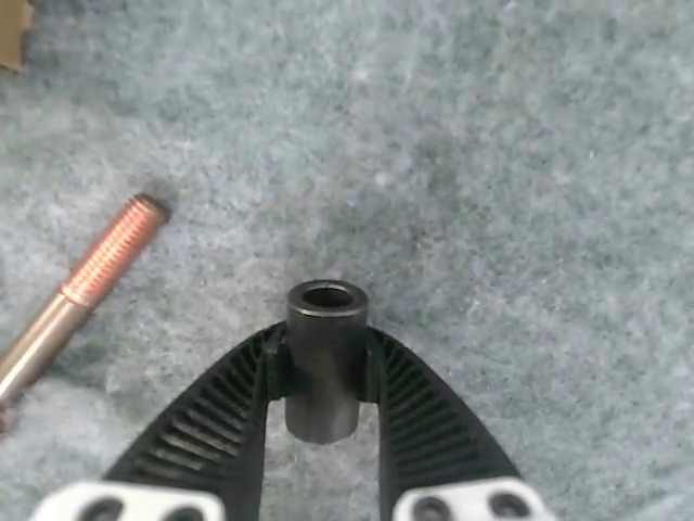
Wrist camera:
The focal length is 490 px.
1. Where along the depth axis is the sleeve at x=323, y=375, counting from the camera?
112 mm
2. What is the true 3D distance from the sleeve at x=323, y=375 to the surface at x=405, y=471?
33 mm
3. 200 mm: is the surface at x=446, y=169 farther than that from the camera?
No
